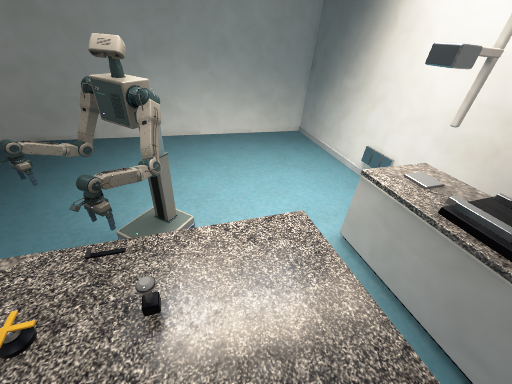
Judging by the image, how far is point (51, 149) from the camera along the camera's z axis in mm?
1375

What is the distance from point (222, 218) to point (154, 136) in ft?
4.837

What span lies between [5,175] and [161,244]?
328.4 centimetres

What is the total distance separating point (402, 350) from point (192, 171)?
10.213ft

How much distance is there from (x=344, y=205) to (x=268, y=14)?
3491mm

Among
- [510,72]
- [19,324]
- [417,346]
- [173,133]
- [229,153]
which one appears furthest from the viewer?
[173,133]

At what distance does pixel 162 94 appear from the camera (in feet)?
13.466

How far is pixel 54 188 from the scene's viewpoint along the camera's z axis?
9.299ft

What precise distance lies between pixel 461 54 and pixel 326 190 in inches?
85.79

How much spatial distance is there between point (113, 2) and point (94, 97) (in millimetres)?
2919

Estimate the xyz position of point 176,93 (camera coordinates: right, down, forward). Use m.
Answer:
(-1.439, -1.783, 4.168)

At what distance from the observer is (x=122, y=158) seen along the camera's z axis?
11.840 feet

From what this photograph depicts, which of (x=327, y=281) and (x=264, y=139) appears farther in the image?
(x=264, y=139)

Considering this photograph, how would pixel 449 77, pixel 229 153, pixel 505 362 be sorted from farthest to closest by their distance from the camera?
pixel 229 153, pixel 449 77, pixel 505 362

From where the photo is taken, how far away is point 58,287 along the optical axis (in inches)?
38.92

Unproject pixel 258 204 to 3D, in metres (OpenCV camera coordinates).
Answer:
(0.031, 0.157, 2.897)

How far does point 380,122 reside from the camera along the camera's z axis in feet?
10.799

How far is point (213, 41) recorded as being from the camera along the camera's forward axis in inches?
154.13

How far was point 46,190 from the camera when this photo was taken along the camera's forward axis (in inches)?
109.80

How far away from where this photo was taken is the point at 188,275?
108.8 centimetres

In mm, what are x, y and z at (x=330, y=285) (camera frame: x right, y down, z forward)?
(357, 449, 1105)

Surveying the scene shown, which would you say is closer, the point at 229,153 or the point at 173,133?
the point at 229,153

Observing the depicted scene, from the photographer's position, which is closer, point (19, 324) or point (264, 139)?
point (19, 324)
